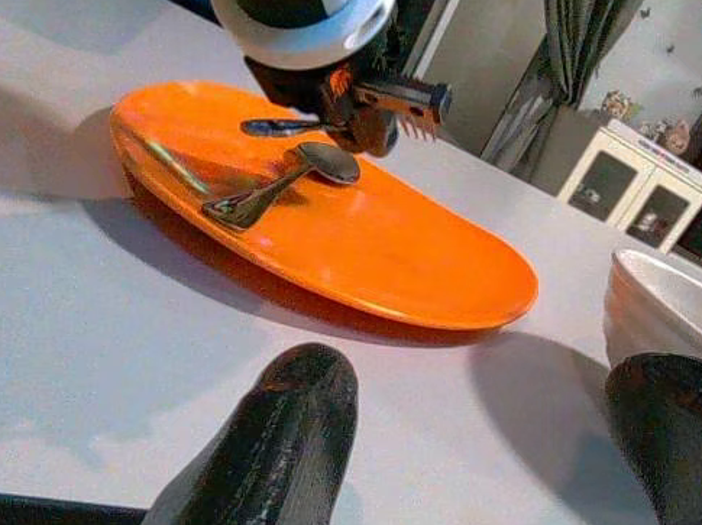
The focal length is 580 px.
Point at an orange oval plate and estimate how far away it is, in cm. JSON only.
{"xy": [369, 243], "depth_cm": 29.9}
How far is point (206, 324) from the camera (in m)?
0.18
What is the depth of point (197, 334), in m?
0.17
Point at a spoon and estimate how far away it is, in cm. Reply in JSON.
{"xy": [240, 210], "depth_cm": 23.4}
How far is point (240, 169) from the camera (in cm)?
28.9
